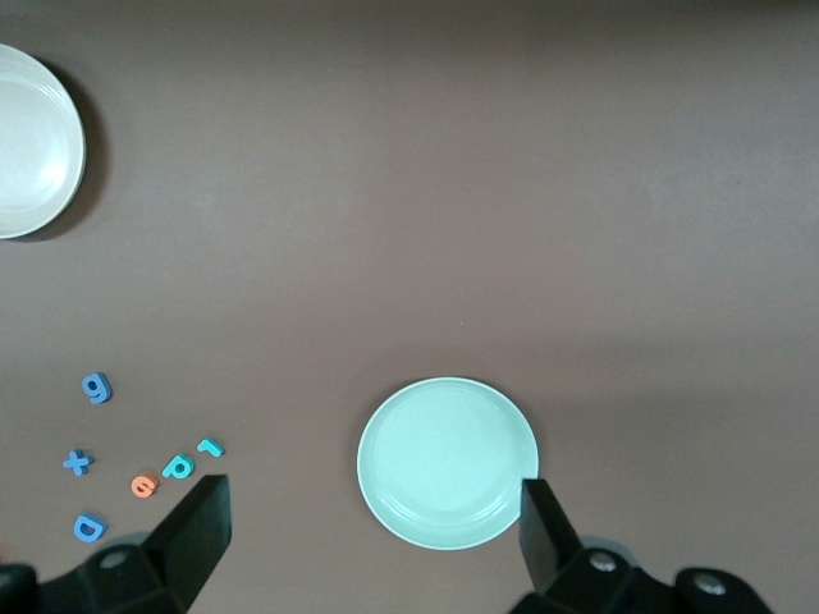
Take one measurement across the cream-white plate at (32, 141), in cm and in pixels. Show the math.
True size ≈ 16.5 cm
Opposite edges: (43, 64), (43, 227)
Size in the image = 227 - 64 = 163 px
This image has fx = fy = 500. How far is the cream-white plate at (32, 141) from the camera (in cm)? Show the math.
Distance from the camera = focal length * true size / size in the image = 500 * 16.5 / 163 = 50.6 cm
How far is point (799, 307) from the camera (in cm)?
53.7
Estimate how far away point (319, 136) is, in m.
0.527
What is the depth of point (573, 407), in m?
0.555
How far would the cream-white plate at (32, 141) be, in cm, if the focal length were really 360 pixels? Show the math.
Distance from the camera = focal length * true size / size in the image = 360 * 16.5 / 163 = 36.4 cm
